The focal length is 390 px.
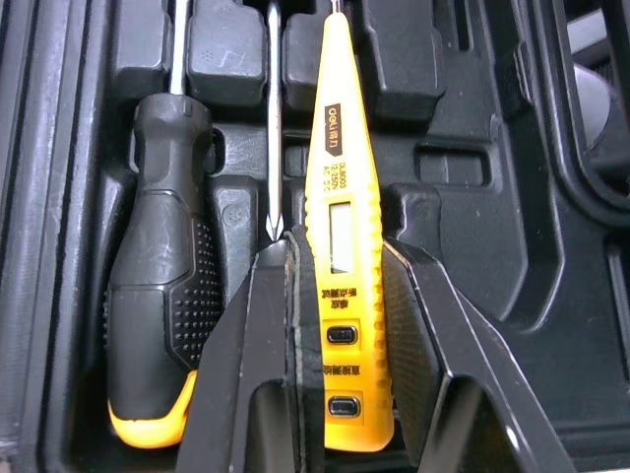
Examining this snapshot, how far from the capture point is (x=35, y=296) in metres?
0.086

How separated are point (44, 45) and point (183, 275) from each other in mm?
74

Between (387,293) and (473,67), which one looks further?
(473,67)

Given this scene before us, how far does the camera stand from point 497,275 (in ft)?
0.409

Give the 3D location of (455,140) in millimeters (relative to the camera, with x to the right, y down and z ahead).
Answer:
(48, -33, 132)

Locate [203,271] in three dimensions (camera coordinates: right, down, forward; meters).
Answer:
(-0.028, 0.009, 0.096)

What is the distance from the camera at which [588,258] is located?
0.398 feet

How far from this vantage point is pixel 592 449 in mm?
103

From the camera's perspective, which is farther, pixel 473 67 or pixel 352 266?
pixel 473 67

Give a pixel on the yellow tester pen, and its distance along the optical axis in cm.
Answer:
(335,177), 9.9 cm

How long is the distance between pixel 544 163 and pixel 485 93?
0.034 metres

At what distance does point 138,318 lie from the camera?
87 mm

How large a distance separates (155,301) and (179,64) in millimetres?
69

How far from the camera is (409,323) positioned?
7.0 centimetres

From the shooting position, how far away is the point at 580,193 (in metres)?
0.123

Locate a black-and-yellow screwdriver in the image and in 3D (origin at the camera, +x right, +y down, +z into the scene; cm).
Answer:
(162,267), at (-3.6, 0.8, 9.1)

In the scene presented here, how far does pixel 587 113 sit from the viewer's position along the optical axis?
13.7 cm

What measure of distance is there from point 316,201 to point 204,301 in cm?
3.7
